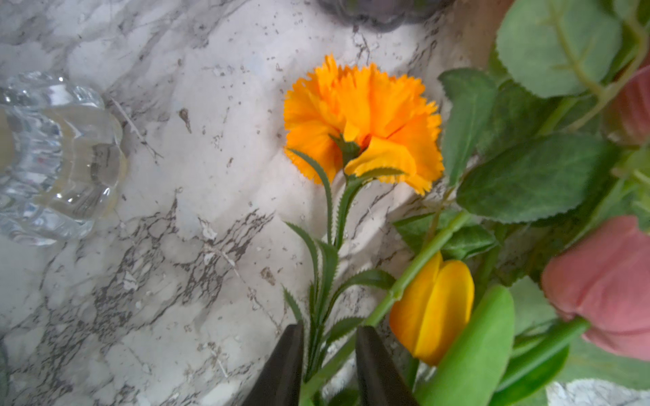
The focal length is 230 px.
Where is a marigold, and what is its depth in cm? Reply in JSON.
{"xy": [366, 107], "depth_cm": 8.3}
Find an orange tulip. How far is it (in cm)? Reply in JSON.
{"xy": [430, 316], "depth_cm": 9.4}
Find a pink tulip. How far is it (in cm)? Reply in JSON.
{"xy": [597, 279], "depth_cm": 7.7}
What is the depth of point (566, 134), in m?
0.08
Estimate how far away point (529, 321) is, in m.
0.09
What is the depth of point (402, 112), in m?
0.08
